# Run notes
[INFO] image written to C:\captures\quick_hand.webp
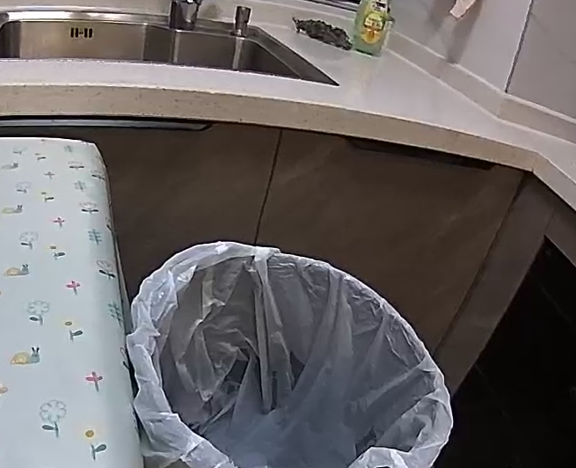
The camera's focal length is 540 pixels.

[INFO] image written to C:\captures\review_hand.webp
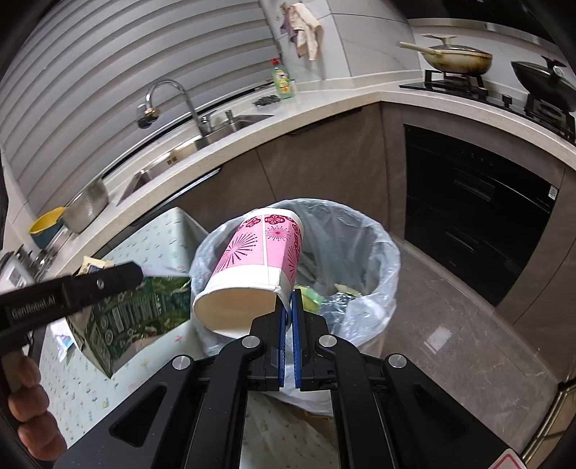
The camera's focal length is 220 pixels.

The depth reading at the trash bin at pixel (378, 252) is 9.7 inches.
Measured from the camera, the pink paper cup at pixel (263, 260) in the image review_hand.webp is 4.7 inches away.
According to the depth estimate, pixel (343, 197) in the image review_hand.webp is 32.1 inches from the camera.
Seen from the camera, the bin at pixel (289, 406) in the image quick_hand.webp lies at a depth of 22.2 inches.
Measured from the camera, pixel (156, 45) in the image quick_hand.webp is 42.2 inches away.
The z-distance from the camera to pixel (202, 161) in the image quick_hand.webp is 29.0 inches.
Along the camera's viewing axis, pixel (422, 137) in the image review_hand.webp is 23.8 inches out.
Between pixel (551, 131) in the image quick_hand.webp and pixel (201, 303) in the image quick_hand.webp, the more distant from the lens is pixel (551, 131) in the image quick_hand.webp.
